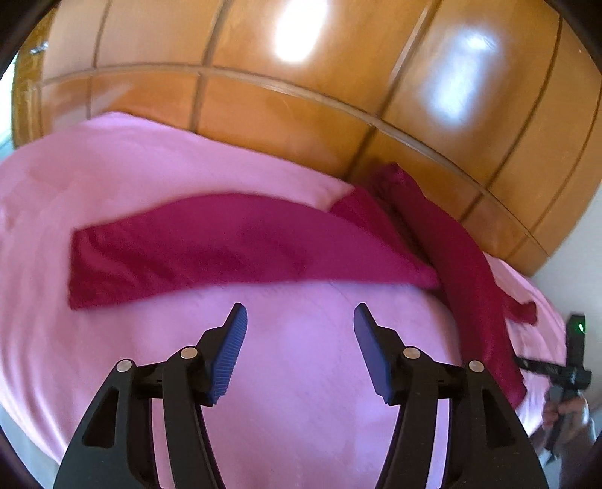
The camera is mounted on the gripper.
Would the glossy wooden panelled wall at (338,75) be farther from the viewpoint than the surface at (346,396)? Yes.
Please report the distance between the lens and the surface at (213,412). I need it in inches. 5.0
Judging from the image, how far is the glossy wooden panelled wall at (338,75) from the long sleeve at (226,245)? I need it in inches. 16.1
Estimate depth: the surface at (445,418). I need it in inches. 6.5
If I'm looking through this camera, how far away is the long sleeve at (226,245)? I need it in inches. 8.8
